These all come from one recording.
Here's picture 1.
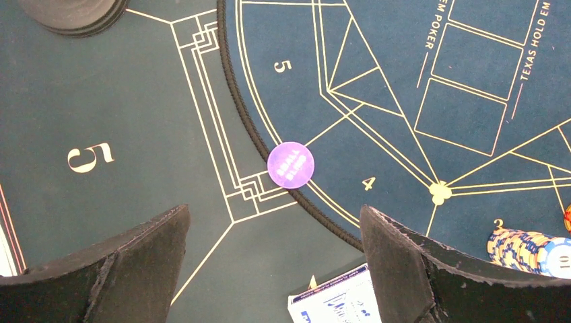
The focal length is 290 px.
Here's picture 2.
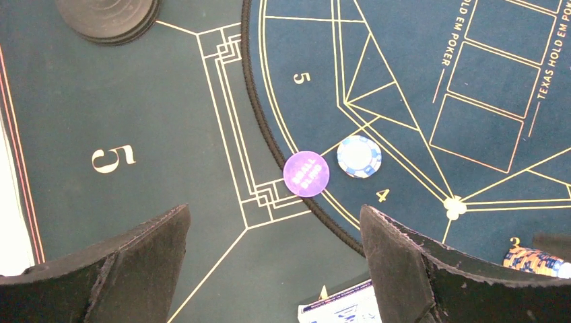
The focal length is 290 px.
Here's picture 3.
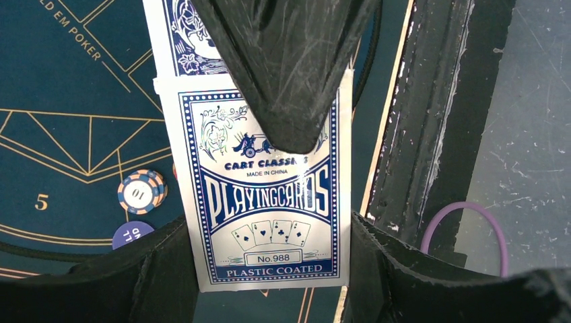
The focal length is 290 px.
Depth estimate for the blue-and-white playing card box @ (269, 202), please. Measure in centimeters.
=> about 10cm
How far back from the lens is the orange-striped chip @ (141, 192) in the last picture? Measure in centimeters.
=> about 29cm
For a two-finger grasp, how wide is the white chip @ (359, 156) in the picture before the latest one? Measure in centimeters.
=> about 5cm
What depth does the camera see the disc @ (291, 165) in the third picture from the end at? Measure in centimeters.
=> about 29cm
